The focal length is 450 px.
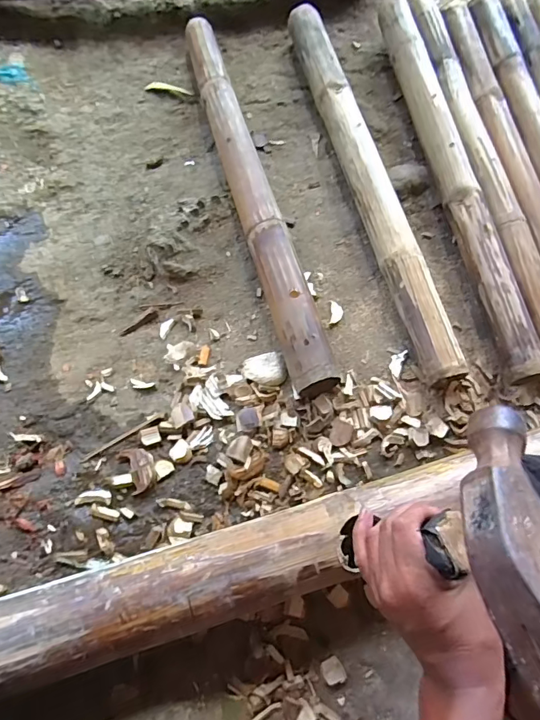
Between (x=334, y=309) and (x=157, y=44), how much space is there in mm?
583

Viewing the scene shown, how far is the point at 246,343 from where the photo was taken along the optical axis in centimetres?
54.3

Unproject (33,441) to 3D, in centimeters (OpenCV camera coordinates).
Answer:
(-26.4, 9.0, 49.7)

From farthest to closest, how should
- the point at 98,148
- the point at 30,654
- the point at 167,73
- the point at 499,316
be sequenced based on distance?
the point at 167,73
the point at 98,148
the point at 499,316
the point at 30,654

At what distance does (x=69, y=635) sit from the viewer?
1.160 ft

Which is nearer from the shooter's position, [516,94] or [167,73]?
[516,94]

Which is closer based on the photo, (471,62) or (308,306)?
(308,306)

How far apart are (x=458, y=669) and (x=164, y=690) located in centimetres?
27.2

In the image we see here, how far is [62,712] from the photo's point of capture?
1.291 feet

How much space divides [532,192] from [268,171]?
0.366 meters

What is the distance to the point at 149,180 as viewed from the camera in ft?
2.123

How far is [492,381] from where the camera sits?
1.761 ft

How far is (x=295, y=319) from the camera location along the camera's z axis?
494 mm

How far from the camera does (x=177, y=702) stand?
0.415 m

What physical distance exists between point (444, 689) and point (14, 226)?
0.686 m

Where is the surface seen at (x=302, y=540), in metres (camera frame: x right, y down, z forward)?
(0.028, 0.157, 0.388)

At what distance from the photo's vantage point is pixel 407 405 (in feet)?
1.670

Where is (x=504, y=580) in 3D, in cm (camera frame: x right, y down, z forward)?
(10.2, 9.6, 19.5)

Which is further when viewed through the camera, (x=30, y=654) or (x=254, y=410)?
(x=254, y=410)

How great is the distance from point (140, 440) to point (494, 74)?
2.431ft

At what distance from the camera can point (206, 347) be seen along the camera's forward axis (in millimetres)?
535

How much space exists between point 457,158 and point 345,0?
0.440 metres

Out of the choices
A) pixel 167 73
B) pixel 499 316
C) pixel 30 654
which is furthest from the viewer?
pixel 167 73
